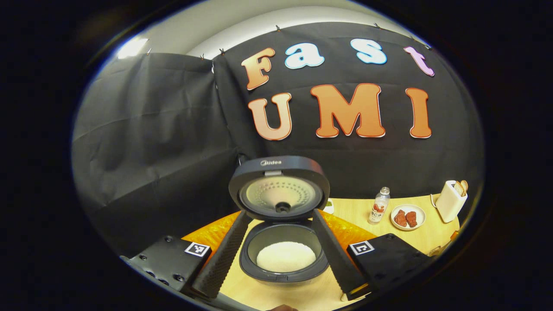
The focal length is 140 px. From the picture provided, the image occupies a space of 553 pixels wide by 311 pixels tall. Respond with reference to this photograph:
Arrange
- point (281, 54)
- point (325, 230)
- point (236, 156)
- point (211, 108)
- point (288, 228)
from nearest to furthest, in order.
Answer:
point (325, 230), point (288, 228), point (281, 54), point (211, 108), point (236, 156)

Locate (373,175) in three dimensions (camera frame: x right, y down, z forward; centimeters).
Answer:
(54.1, 10.5, 62.5)

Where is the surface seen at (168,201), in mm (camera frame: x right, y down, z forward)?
(-589, 269, 547)

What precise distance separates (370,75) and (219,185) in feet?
4.055

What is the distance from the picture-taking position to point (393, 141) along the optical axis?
51.0 centimetres

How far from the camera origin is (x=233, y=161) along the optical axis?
1083mm

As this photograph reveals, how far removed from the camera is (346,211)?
0.595 m

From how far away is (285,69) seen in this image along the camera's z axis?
66.8 cm

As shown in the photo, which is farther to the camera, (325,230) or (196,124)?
(196,124)

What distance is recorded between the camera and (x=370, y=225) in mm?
439

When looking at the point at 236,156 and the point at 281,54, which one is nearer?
the point at 281,54

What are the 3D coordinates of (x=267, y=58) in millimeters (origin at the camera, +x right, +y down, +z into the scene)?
(-60, -764, 691)

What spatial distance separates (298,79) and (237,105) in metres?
0.539

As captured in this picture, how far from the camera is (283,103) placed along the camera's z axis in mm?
771

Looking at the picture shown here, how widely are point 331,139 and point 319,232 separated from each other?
67.4cm

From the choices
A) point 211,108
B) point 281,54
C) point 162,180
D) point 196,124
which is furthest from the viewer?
point 211,108

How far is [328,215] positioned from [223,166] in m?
0.970

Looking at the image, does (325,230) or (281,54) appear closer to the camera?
(325,230)

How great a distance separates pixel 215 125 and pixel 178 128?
32.0 centimetres

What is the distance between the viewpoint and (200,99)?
2.690ft

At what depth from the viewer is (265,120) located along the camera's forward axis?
896mm

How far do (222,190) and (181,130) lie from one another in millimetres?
578

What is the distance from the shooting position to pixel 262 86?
0.801 m
